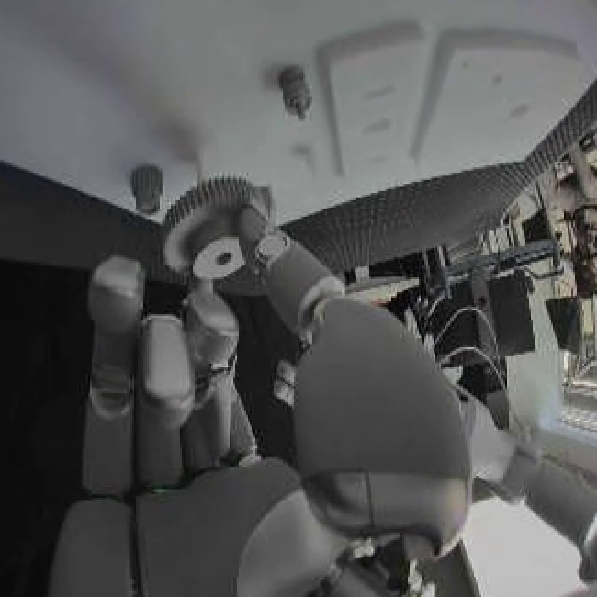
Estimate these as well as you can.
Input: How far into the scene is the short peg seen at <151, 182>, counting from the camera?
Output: It's about 13.0 cm away.
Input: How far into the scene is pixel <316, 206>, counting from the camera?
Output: It's about 26.1 cm away.
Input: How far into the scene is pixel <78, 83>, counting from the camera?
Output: It's about 6.3 cm away.
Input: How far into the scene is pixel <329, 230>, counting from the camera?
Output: It's about 35.2 cm away.
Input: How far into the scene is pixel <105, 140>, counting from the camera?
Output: It's about 9.7 cm away.
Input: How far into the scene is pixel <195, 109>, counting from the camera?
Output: It's about 10.7 cm away.
